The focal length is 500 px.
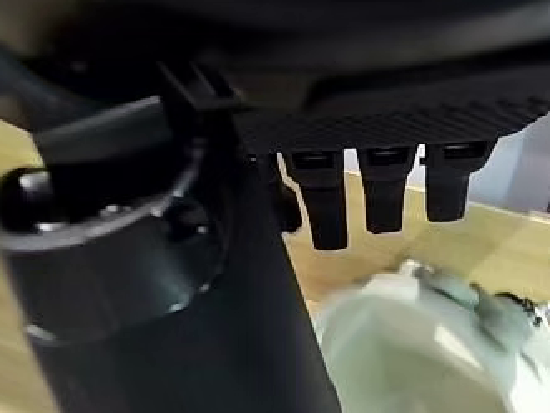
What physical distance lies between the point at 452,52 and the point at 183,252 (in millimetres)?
36

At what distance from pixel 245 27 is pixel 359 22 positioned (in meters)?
0.012

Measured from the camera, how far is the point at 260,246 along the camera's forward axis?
0.064 m

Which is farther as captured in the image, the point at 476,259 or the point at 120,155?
the point at 476,259

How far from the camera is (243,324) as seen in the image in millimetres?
62

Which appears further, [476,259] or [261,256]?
[476,259]

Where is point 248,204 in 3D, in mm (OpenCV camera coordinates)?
(-3, 0, 64)

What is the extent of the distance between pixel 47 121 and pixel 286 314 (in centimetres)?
3.6

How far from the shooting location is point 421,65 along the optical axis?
0.182 ft

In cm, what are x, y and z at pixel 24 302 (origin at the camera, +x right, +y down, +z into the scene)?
(-2.7, 1.1, 5.8)

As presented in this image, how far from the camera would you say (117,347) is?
2.28 inches

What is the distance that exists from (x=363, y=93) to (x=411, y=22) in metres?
0.011

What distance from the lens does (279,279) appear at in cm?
6.6

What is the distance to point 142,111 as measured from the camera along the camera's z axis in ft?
0.199

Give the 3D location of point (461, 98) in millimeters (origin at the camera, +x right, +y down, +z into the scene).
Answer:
(23, -14, 63)

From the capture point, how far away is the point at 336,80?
2.31 inches

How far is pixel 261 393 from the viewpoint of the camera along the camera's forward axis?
64mm

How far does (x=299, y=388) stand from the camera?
0.067 m

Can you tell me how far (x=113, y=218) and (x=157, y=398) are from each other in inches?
0.88

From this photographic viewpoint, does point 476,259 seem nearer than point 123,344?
No
